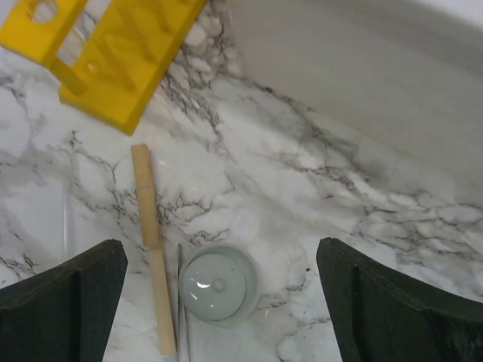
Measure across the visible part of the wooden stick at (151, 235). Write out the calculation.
Physical span: about 17.7 cm
Edges: (139, 144), (168, 355)
Span in pixels = sqrt((168 - 139)^2 + (355 - 144)^2) = 213 px
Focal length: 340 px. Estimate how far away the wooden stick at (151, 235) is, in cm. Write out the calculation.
Depth = focal length * physical span / span in pixels = 340 * 17.7 / 213 = 28.3 cm
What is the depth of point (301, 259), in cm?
29.0
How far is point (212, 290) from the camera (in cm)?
26.1
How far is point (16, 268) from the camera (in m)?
0.299
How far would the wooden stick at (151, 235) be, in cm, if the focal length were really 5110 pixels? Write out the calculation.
Depth = focal length * physical span / span in pixels = 5110 * 17.7 / 213 = 424.6 cm
